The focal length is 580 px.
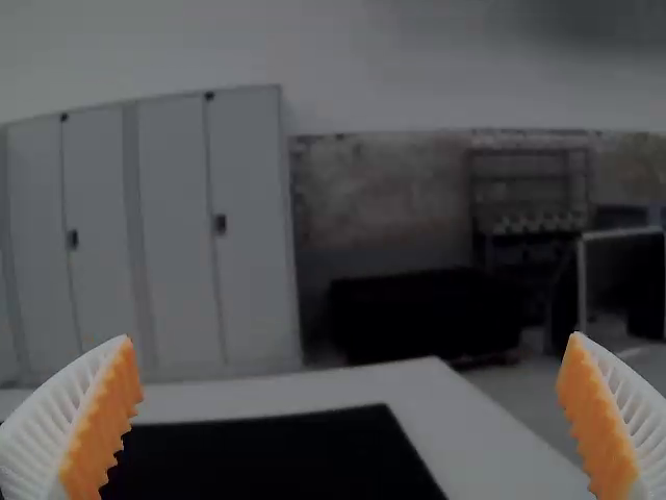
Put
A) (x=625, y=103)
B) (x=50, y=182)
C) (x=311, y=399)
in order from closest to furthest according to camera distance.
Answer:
1. (x=311, y=399)
2. (x=50, y=182)
3. (x=625, y=103)

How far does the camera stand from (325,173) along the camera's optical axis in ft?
12.610

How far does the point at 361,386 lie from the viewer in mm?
1069

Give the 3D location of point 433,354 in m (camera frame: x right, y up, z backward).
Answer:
(0.516, -0.522, -3.148)

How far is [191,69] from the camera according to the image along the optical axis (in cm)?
352.1

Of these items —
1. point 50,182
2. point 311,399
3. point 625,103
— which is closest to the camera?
point 311,399

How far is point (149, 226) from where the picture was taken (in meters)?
3.351

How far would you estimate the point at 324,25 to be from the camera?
3.638m

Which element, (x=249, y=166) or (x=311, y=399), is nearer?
(x=311, y=399)

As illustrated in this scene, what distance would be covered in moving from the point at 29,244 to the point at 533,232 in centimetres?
344.8

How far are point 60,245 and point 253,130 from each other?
56.63 inches

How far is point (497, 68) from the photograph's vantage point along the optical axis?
3886mm

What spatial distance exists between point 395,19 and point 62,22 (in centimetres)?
240.2

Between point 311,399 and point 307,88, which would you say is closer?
point 311,399

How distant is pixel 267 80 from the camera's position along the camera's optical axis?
11.930ft

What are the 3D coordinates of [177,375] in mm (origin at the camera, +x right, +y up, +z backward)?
(-1034, -726, -3465)

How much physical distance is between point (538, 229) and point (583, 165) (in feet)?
2.400

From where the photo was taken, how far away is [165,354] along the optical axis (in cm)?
346.1

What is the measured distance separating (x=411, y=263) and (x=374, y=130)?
0.949 m

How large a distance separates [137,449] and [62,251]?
2937 millimetres

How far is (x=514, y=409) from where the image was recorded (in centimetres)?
252.1

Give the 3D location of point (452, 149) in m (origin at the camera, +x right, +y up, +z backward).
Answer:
(0.783, 0.782, -3.934)
